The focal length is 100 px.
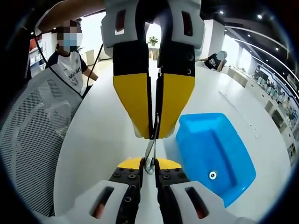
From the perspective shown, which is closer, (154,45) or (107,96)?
(107,96)

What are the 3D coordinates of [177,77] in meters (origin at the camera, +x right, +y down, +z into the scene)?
(0.016, -0.022, 0.055)

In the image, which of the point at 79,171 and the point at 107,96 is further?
the point at 107,96

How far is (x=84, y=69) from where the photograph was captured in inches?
27.24

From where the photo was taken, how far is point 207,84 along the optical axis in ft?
1.432

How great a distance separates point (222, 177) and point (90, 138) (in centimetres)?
27.5

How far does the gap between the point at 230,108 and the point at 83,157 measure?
48.4 cm

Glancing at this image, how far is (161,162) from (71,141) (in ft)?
0.646

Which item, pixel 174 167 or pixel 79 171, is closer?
pixel 174 167

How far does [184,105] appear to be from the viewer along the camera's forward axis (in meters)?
0.061

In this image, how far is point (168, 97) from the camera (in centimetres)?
5.9

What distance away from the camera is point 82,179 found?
0.359ft

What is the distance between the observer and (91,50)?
8.819ft

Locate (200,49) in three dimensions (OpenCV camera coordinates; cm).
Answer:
(3.5, -4.5, 5.1)

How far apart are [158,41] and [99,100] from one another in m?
3.170

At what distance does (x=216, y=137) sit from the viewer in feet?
0.623

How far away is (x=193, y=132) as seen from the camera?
7.74 inches
